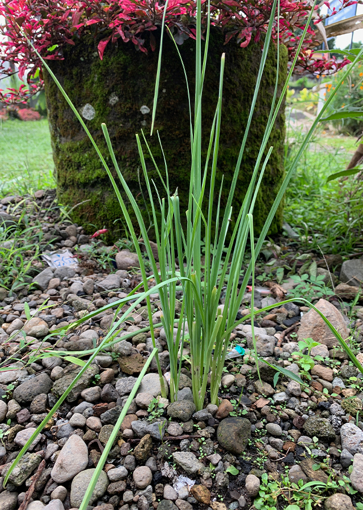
Operator: Less than 2 m from the camera: is that where the clump of green leaves at pixel 309,287 is? Yes or no?
Robot: Yes
Operator: Less than 0.9 m from the camera: is that where the brown rock at pixel 320,326 is? Yes or no?
Robot: Yes
Operator: Less than 0.38 m from the camera: is that where the round river rock at pixel 233,434 is? Yes or no?
Robot: No
Operator: Less than 2 m from the camera: is that where the white plastic litter at pixel 60,259 is? Yes or no?
Robot: Yes
Operator: Less than 0.5 m from the camera: is that where the mossy planter at pixel 133,114 is? Yes or no?
Robot: No
